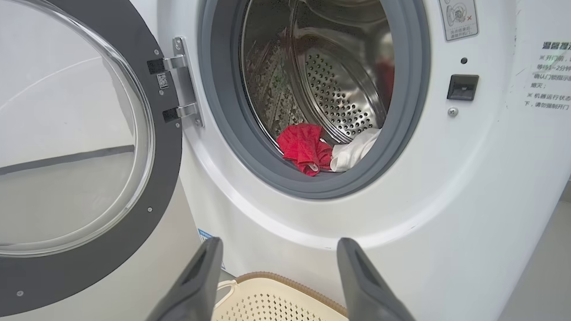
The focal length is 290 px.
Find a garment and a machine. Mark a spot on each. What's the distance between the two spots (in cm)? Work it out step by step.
Garment: pixel (306, 150), depth ≈ 49.2 cm
Machine: pixel (83, 94), depth ≈ 39.8 cm
Gap across the image ≈ 33.2 cm
Depth gap = 49.2 − 39.8 = 9.4 cm
Total distance = √(gap across the image² + depth gap²) = √(33.2² + 9.4²) = 34.5 cm
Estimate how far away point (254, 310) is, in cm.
57.7
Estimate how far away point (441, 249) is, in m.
0.33
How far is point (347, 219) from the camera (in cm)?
42.2
